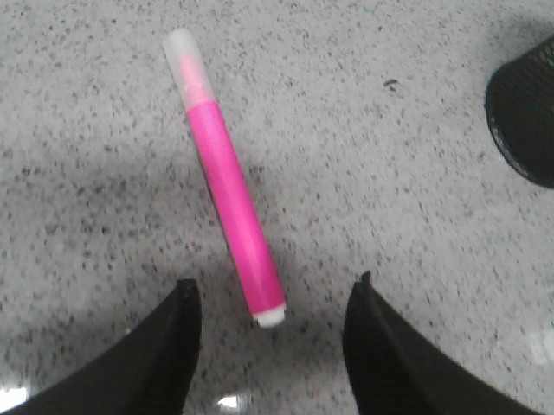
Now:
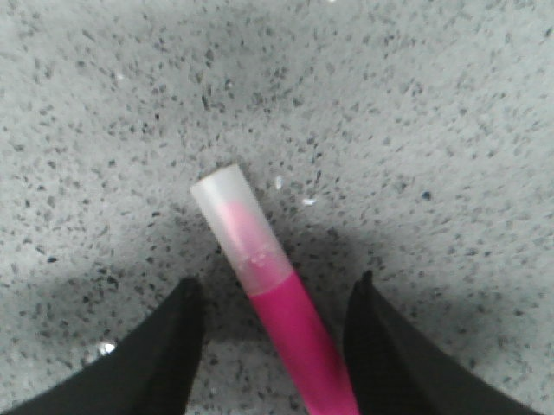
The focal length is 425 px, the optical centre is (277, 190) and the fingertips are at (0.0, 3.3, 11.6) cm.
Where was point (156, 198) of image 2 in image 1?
[137, 48]
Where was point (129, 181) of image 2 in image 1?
[121, 33]
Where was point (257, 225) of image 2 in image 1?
[199, 67]
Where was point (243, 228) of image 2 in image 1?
[190, 67]
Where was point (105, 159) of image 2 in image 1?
[109, 18]
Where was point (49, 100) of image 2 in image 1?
out of view
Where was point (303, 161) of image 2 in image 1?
[234, 53]
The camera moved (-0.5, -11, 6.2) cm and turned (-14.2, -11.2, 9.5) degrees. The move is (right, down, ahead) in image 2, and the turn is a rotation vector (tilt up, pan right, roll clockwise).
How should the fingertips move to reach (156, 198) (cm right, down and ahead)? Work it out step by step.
Match in image 1: (137, 48)
Lens distortion: small
Corrected for the turn = (137, 48) rotated by (14.2, 11.2, -9.5) degrees = (183, -50)
Shift in y = -50 - 198 = -248 px
Pixels from centre = -50 - 190 = -240 px
Depth = (focal length * move down - pixels from centre * move ahead) / shift = (425 * (-11) - (-240) * 6.2) / (-248) = (-4675 - (-1488)) / (-248) = -3187 / (-248) = 12.9 cm
Right of the camera = (x - centre x) * depth / focal length = (156 - 277) * 12.9 / 425 = -3.7 cm
Down from the camera = (y - centre y) * depth / focal length = (198 - 190) * 12.9 / 425 = 0.2 cm
From the fingertips = (right, down, depth) - fingertips = (-3.7, 0.2, 12.9) - (0.0, 3.3, 11.6) = (-3.7, -3.1, 1.3) cm
Between the fingers? no
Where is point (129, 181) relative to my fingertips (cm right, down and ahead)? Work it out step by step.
Match in image 1: (121, 33)
Lens distortion: small
Corrected for the turn = (121, 33) rotated by (14.2, 11.2, -9.5) degrees = (163, -62)
Shift in y = -62 - 181 = -243 px
Pixels from centre = -62 - 190 = -252 px
Depth = (focal length * move down - pixels from centre * move ahead) / shift = (425 * (-11) - (-252) * 6.2) / (-243) = (-4675 - (-1562.4)) / (-243) = -3112.6 / (-243) = 12.8 cm
Right of the camera = (x - centre x) * depth / focal length = (129 - 277) * 12.8 / 425 = -4.5 cm
Down from the camera = (y - centre y) * depth / focal length = (181 - 190) * 12.8 / 425 = -0.3 cm
From the fingertips = (right, down, depth) - fingertips = (-4.5, -0.3, 12.8) - (0.0, 3.3, 11.6) = (-4.5, -3.6, 1.2) cm
Between the fingers? no
